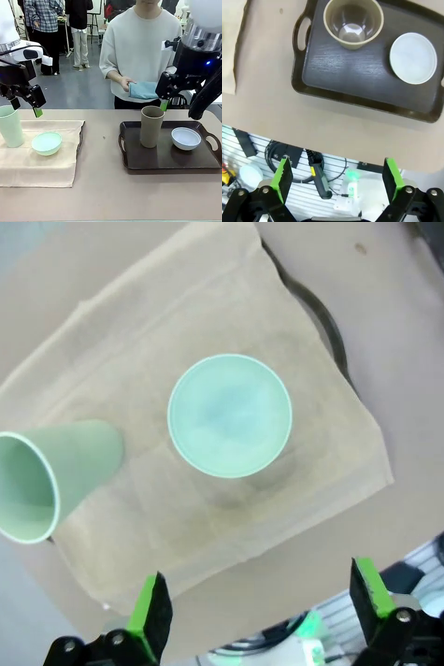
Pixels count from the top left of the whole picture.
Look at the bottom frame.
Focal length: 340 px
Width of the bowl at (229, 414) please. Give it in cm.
11.4 cm
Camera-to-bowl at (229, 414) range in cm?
33.8 cm
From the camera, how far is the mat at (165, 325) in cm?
33.7 cm
